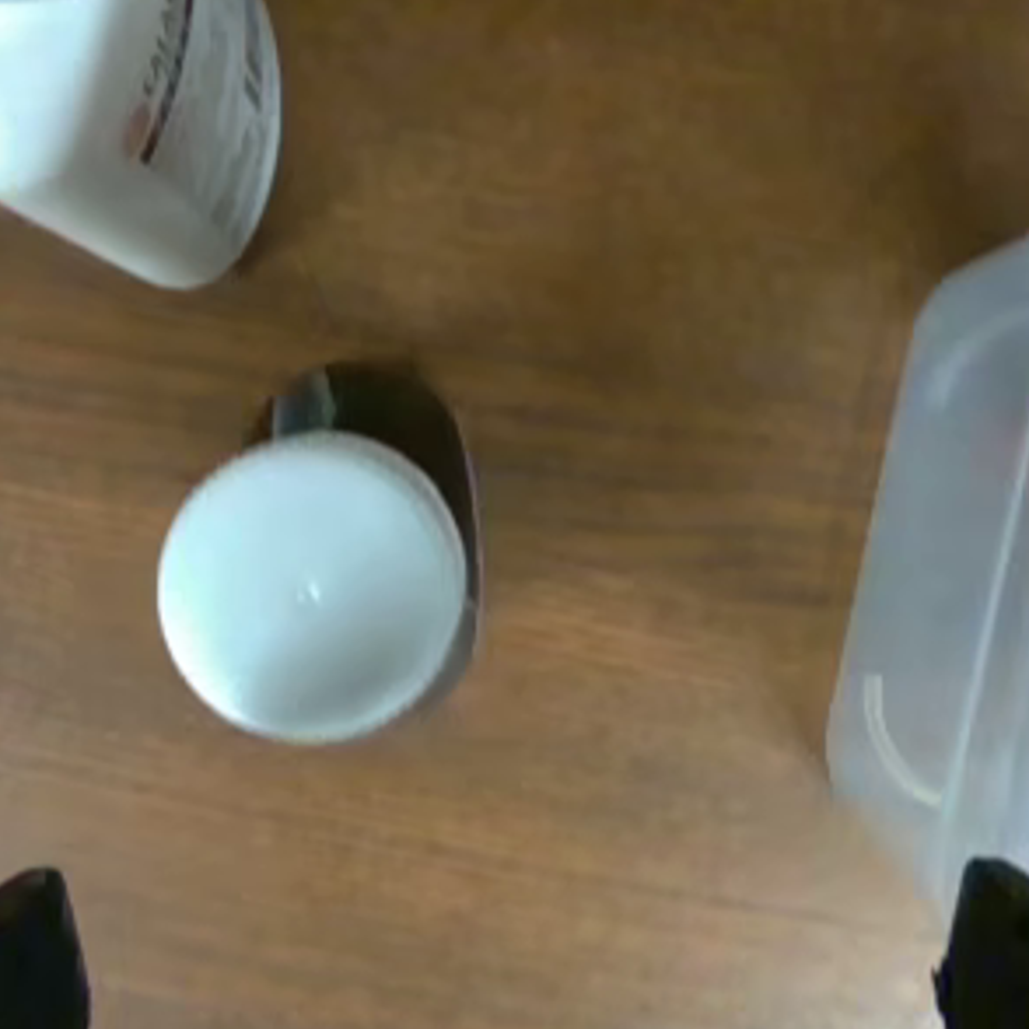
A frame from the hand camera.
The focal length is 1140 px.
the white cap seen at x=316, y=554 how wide About 1.2 inches.
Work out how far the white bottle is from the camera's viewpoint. About 4.6 inches.
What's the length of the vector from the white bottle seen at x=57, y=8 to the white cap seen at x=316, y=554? About 2.5 inches.
